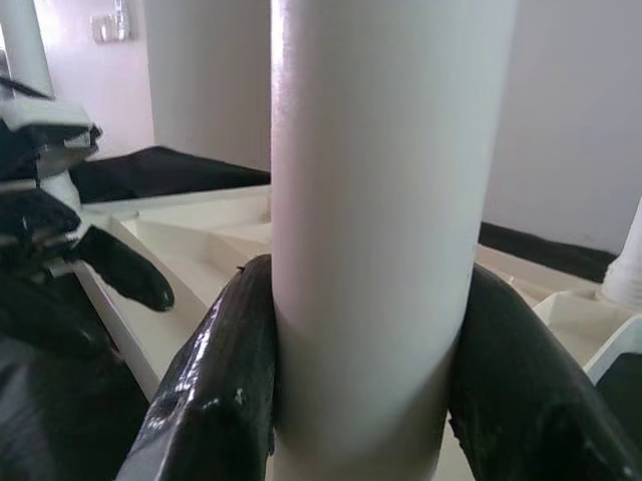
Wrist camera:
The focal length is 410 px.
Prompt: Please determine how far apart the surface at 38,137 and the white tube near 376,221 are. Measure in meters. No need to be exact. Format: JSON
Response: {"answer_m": 0.22}

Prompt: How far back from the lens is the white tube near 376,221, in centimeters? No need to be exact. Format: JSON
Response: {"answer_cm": 6}

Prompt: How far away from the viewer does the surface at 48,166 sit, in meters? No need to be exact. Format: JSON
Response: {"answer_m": 0.22}

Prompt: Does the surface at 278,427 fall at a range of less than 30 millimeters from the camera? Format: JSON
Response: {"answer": false}

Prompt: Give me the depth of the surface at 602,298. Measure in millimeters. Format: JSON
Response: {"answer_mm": 299}

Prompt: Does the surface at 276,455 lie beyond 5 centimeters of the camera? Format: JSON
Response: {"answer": true}

